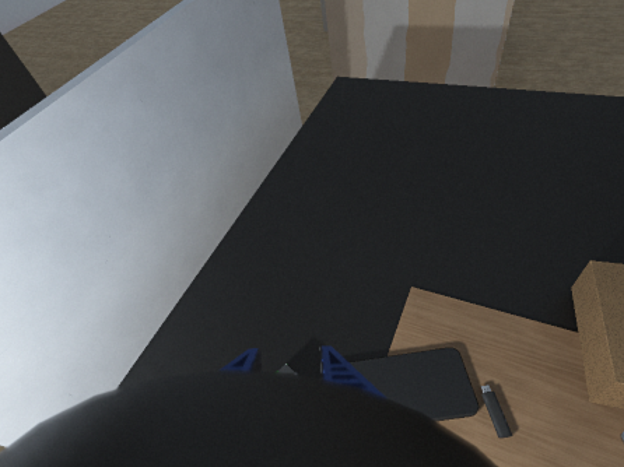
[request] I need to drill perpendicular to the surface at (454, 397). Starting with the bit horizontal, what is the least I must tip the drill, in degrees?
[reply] 90°
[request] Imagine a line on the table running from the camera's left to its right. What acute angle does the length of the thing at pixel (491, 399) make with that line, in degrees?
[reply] 83°
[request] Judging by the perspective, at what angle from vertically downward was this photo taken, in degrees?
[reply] 42°
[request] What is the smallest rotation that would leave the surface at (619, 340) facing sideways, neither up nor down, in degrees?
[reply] 90°
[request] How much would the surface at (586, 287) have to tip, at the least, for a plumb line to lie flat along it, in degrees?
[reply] 0°
